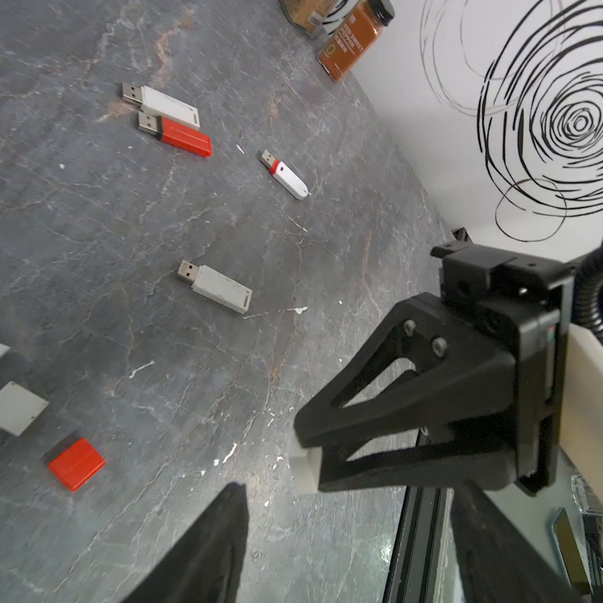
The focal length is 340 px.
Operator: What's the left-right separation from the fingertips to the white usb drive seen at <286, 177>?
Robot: Left by 61 millimeters
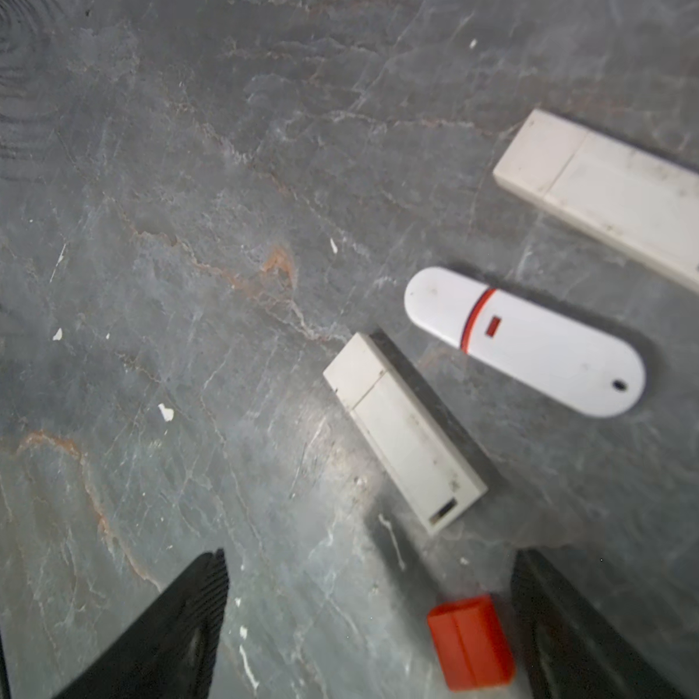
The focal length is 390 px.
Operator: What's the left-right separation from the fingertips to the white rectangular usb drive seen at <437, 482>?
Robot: Right by 17 millimeters
